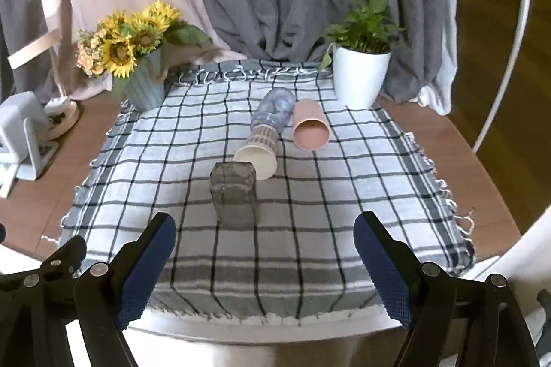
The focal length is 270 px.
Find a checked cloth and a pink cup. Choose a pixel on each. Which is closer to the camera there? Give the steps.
Checked cloth: at (295, 266), depth ≈ 34.1 cm
Pink cup: at (311, 127), depth ≈ 52.0 cm
Comparison: 34.1 < 52.0
Answer: checked cloth
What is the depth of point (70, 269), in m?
0.114
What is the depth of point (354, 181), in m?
0.452
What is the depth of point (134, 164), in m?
0.507
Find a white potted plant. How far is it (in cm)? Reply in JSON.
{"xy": [361, 43], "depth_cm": 56.1}
